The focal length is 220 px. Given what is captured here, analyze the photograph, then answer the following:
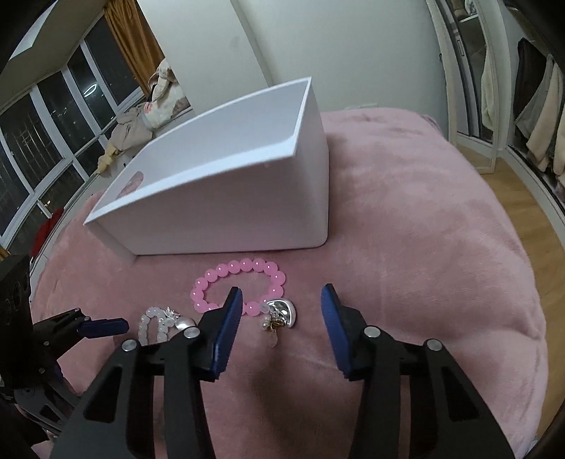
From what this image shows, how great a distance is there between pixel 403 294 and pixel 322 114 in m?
0.342

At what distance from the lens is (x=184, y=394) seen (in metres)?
0.046

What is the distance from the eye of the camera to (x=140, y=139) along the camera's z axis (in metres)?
1.235

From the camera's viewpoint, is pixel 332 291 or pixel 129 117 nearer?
pixel 332 291

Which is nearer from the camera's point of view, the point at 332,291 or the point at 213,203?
the point at 332,291

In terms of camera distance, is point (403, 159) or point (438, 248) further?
point (403, 159)

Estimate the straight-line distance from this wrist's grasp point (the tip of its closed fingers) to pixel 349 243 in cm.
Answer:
6.5

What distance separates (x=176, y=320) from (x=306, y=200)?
0.523 ft

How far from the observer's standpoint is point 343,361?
0.232 feet

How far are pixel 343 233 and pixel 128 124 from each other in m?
1.888

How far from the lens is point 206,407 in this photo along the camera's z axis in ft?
0.375

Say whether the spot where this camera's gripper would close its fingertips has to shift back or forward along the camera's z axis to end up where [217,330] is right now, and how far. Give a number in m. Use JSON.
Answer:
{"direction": "back", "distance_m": 0.048}

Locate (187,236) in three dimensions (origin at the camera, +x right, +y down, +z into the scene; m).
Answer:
(-0.089, 0.001, 0.190)

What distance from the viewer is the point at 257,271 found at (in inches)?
7.21

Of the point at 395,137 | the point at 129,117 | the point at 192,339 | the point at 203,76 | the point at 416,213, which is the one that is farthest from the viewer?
the point at 129,117

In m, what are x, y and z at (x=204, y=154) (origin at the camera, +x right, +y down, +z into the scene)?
(-0.118, -0.121, 0.296)

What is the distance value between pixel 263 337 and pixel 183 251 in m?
0.135

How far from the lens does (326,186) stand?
0.192m

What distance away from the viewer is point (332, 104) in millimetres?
903

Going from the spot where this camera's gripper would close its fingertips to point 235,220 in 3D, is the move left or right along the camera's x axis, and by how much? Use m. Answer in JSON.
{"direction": "left", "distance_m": 0.036}

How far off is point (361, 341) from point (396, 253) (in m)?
0.080

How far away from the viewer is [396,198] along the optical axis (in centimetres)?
15.7

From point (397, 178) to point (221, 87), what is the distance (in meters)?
0.920

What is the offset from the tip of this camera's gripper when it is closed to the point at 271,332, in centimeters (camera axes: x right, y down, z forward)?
(-0.9, 3.2, 1.4)

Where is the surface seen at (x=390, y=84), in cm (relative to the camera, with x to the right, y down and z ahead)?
(51.6, -72.2, 75.5)

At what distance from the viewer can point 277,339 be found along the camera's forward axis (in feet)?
0.453

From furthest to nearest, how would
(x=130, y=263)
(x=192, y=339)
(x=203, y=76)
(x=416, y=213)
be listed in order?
(x=203, y=76), (x=130, y=263), (x=416, y=213), (x=192, y=339)
